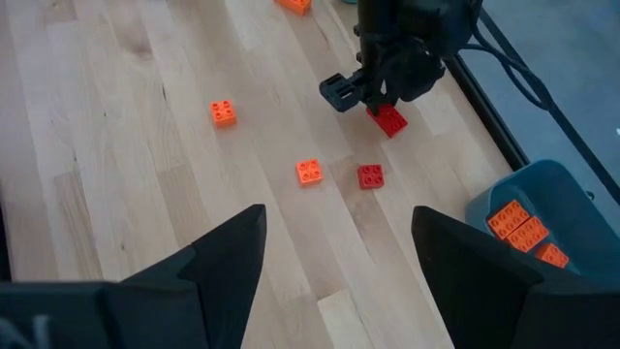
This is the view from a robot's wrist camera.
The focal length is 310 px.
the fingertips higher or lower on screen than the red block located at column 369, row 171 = lower
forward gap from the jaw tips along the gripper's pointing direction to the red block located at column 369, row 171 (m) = 0.338
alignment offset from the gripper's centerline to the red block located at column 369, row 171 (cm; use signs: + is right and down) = (+7.9, +10.5)
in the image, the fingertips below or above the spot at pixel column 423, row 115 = below
